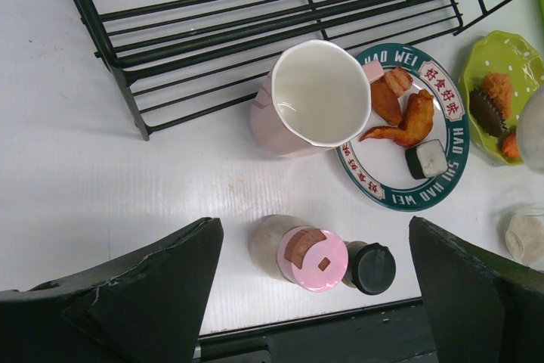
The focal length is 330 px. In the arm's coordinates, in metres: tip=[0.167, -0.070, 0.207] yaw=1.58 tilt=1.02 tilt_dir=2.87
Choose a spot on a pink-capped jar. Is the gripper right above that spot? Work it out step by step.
Pink-capped jar: pixel (298, 251)
Going straight down, the gripper lands at: (237, 217)
Gap right in the image ≈ 0.027 m
Gap up in the image ≈ -0.023 m
Image right, in the arm's axes = (cos(yaw), sin(yaw)) = (cos(1.58), sin(1.58)) = (-0.009, 1.000)
Image up, in the arm's axes = (-sin(yaw), cos(yaw)) = (-1.000, -0.009)
Move = gap right × image right + gap up × image up = 0.027 × (-0.009, 1.000) + (-0.023) × (-1.000, -0.009) = (0.023, 0.027) m
Target = tip + move = (0.167, -0.070) + (0.023, 0.027) = (0.190, -0.043) m
Distance to move = √(0.023² + 0.027²) = 0.035 m
Lined up (within 0.02 m)? 0.035 ≥ 0.02, so no
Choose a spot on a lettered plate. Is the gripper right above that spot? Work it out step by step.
Lettered plate: pixel (372, 158)
Going straight down, the gripper lands at: (237, 217)
Gap right in the image ≈ 0.154 m
Gap up in the image ≈ 0.069 m
Image right, in the arm's axes = (cos(yaw), sin(yaw)) = (cos(1.58), sin(1.58)) = (-0.009, 1.000)
Image up, in the arm's axes = (-sin(yaw), cos(yaw)) = (-1.000, -0.009)
Move = gap right × image right + gap up × image up = 0.154 × (-0.009, 1.000) + 0.069 × (-1.000, -0.009) = (-0.070, 0.153) m
Target = tip + move = (0.167, -0.070) + (-0.070, 0.153) = (0.097, 0.083) m
Distance to move = √((-0.070)² + 0.153²) = 0.168 m
Lined up (within 0.02 m)? 0.168 ≥ 0.02, so no
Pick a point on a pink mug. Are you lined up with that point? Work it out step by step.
Pink mug: pixel (311, 103)
Going straight down, the gripper lands at: (237, 217)
Gap right in the image ≈ 0.060 m
Gap up in the image ≈ 0.108 m
Image right, in the arm's axes = (cos(yaw), sin(yaw)) = (cos(1.58), sin(1.58)) = (-0.009, 1.000)
Image up, in the arm's axes = (-sin(yaw), cos(yaw)) = (-1.000, -0.009)
Move = gap right × image right + gap up × image up = 0.060 × (-0.009, 1.000) + 0.108 × (-1.000, -0.009) = (-0.109, 0.059) m
Target = tip + move = (0.167, -0.070) + (-0.109, 0.059) = (0.058, -0.011) m
Distance to move = √((-0.109)² + 0.059²) = 0.124 m
Lined up (within 0.02 m)? 0.124 ≥ 0.02, so no
